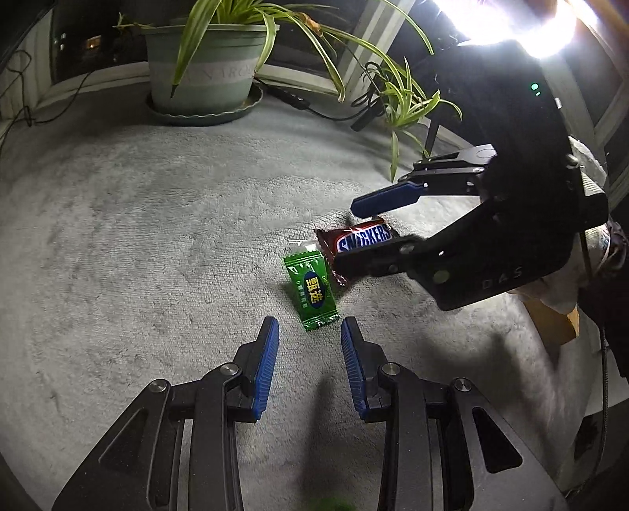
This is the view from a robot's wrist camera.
Q1. Locate the smaller plant and estimate the distance from the camera (metres).
A1. (405,102), 0.212 meters

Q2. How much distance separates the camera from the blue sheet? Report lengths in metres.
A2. I don't see a blue sheet.

Q3. Depth to the point at (438,366), please. Report lengths in metres.
A3. Approx. 0.155 meters.

Q4. Report the depth value at the green packet. Report lengths in metres.
A4. Approx. 0.146 meters.

